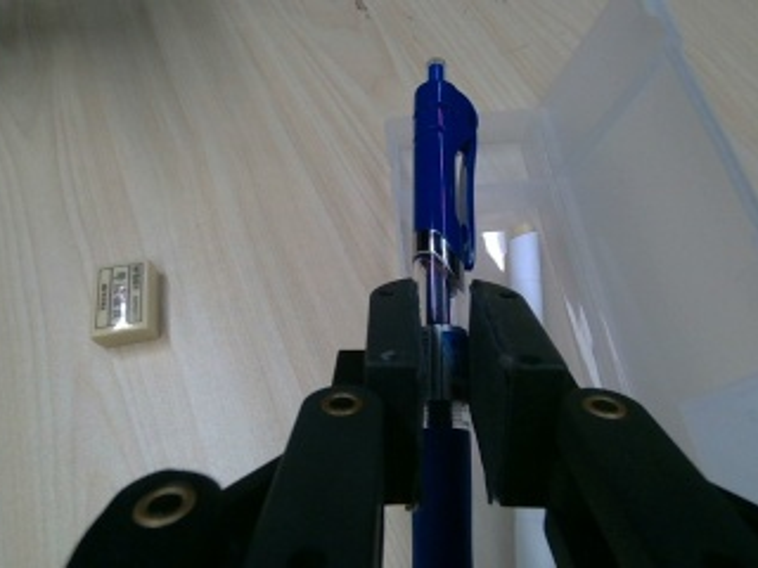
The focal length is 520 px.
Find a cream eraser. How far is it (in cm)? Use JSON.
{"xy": [126, 301], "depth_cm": 20.4}
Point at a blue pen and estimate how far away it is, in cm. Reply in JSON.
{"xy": [444, 110], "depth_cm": 10.8}
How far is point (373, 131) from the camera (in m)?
0.264
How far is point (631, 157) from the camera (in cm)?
18.3
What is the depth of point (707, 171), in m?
0.150
